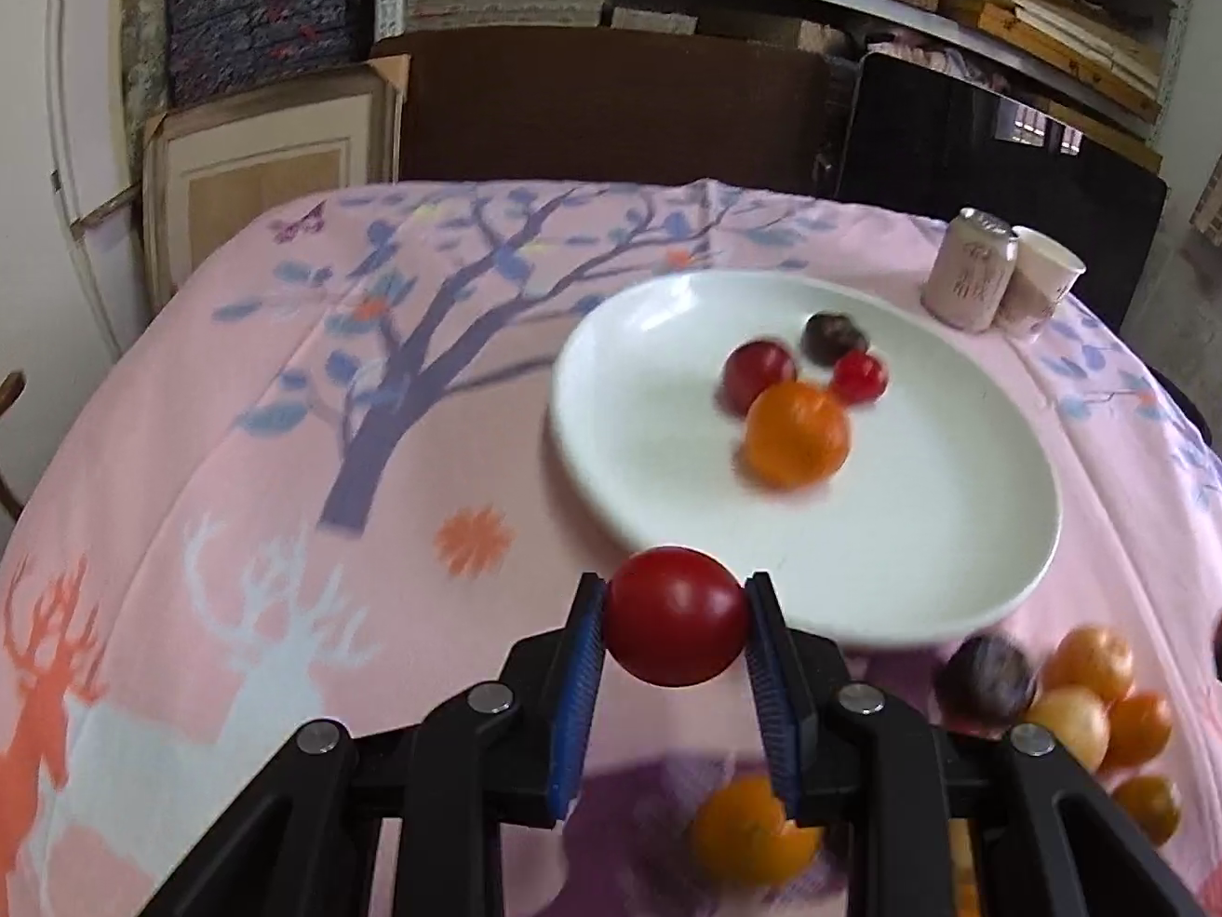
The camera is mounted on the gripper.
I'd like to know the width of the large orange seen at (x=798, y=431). ~0.046 m
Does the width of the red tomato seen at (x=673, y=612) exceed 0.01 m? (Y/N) Y
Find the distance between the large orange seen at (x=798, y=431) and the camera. ~0.232 m
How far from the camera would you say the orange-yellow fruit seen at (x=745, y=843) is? ~0.125 m
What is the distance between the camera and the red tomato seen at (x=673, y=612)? ~0.103 m
